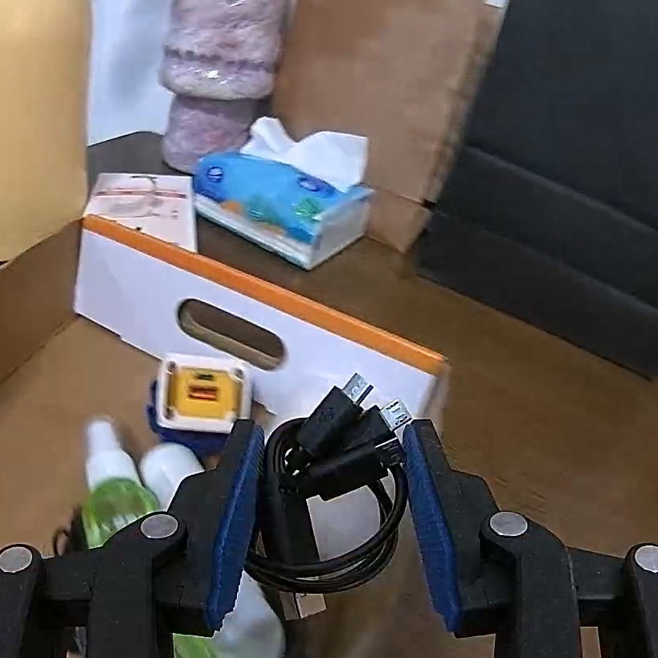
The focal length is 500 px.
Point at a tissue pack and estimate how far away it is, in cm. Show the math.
Pixel: (275, 205)
Endpoints: (266, 249), (290, 165)
Size in pixels = sqrt((290 - 266)^2 + (249 - 165)^2) = 87 px
Real size ≈ 7.4 cm
Depth = focal length * real size / size in pixels = 500 * 7.4 / 87 = 42.5 cm
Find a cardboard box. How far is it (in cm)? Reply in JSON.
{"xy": [61, 335], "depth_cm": 27.6}
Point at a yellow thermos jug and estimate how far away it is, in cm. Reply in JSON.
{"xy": [8, 38], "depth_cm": 23.8}
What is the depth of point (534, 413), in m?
0.322
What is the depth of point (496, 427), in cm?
30.3
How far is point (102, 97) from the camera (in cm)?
67.0
